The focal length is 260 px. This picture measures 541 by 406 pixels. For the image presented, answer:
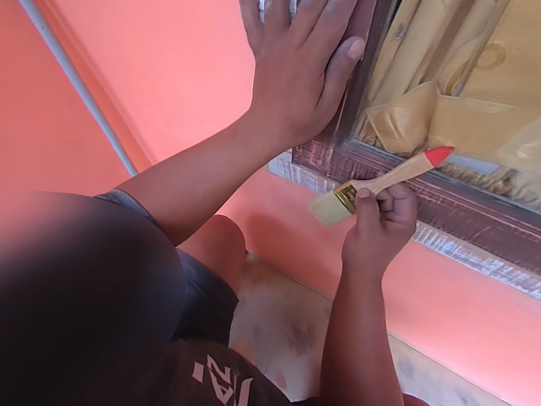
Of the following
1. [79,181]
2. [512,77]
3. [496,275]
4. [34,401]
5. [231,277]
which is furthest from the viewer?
[79,181]

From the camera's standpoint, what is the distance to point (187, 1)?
1.727 feet

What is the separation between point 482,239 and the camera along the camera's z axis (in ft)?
1.057

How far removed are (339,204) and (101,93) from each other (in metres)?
0.513

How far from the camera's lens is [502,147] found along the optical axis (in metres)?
0.247

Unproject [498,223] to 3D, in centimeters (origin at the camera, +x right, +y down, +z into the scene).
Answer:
(25.5, 2.3, 29.4)

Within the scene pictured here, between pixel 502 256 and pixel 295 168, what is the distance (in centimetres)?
29.1

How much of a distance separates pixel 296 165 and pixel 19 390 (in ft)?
1.337

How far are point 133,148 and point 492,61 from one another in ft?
2.124

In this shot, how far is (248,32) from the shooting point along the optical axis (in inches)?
9.89

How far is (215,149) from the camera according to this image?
0.985ft

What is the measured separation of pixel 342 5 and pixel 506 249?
327 millimetres

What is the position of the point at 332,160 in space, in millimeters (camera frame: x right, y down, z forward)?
(86, -58, 363)

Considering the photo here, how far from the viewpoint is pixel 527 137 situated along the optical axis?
0.229m

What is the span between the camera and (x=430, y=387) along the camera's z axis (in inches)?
29.05

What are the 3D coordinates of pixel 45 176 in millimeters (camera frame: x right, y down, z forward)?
(-414, -49, 486)

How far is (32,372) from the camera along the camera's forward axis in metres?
0.269

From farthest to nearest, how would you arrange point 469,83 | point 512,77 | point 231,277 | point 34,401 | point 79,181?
point 79,181 → point 231,277 → point 34,401 → point 469,83 → point 512,77

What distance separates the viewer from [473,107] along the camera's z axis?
0.767 feet

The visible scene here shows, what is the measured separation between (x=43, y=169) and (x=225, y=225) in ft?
1.123

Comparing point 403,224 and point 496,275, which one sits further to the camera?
point 496,275

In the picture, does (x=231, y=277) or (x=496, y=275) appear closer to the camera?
(x=496, y=275)

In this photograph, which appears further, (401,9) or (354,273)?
(354,273)
